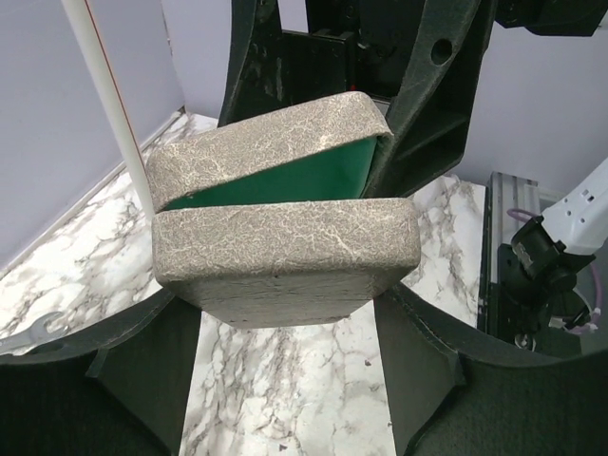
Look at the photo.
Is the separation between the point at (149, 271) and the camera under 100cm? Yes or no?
Yes
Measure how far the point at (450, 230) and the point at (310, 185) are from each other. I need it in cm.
My estimate is 62.9cm.
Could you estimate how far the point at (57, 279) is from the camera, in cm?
Depth: 57.3cm.
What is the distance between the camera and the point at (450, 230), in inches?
Roughly 26.8in.
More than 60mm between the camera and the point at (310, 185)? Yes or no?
Yes
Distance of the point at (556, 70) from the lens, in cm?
62.1cm.
